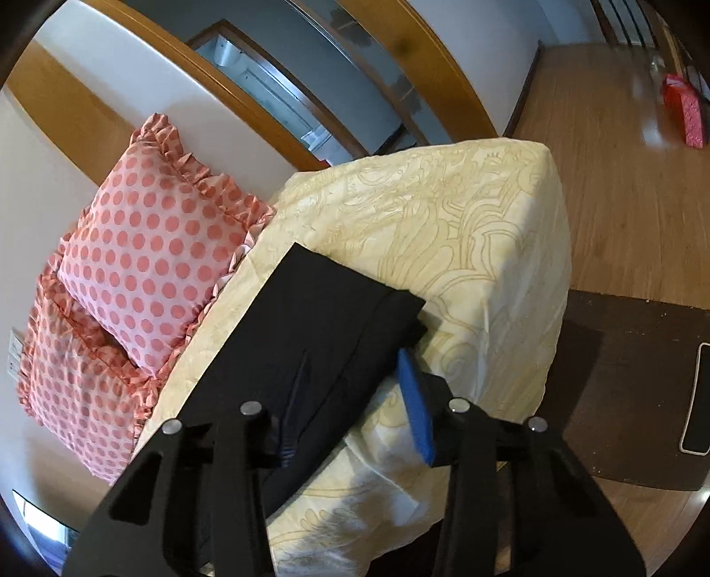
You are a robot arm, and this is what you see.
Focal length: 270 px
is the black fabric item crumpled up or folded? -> Folded
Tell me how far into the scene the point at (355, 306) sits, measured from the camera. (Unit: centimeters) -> 15.4
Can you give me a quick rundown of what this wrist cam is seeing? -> The camera is tilted, looking at a piece of furniture under a pale yellow patterned cover, with a dark garment laid out on it and pink polka-dot ruffled cushions behind. Black gripper fingers come in from the bottom of the frame. Past the furniture there's a wood-look floor with a dark mat and a red item farther back.
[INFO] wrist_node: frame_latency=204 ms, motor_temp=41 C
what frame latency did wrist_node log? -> It logged a frame latency of 204 ms.
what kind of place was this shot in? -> Indoors, in a home
